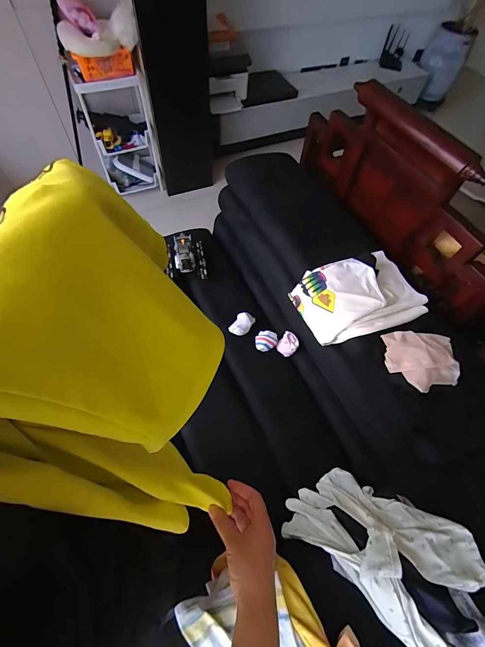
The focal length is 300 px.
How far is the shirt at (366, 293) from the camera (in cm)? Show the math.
Opposite edges: (299, 314), (408, 283)
True size ~ 35.0 cm
Apparent size = sqrt((408 - 299)**2 + (314 - 283)**2) = 113 px
Distance = focal length * true size / apparent size = 300 * 35.0 / 113 = 92.9 cm
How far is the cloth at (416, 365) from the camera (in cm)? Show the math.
Opposite edges: (384, 362), (459, 362)
True size ~ 18.6 cm
Apparent size = 459 - 384 = 75 px
Distance = focal length * true size / apparent size = 300 * 18.6 / 75 = 74.4 cm
